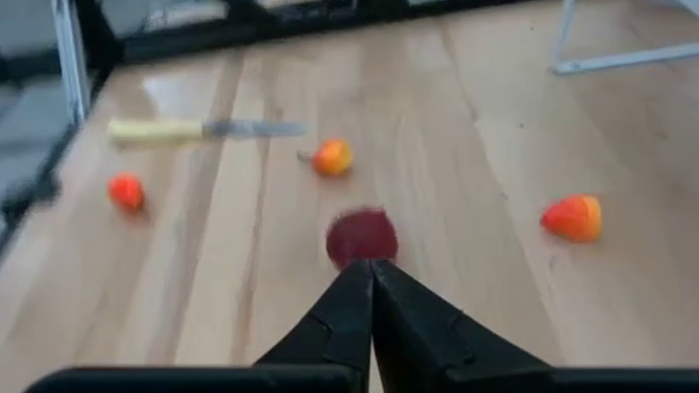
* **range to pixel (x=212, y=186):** 38.4cm
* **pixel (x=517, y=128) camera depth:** 38.3cm
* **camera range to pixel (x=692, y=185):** 31.9cm
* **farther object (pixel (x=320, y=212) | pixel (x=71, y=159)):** Pixel (x=71, y=159)
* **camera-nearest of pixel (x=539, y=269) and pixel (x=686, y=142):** Pixel (x=539, y=269)
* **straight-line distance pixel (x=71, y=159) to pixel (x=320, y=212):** 29.0cm
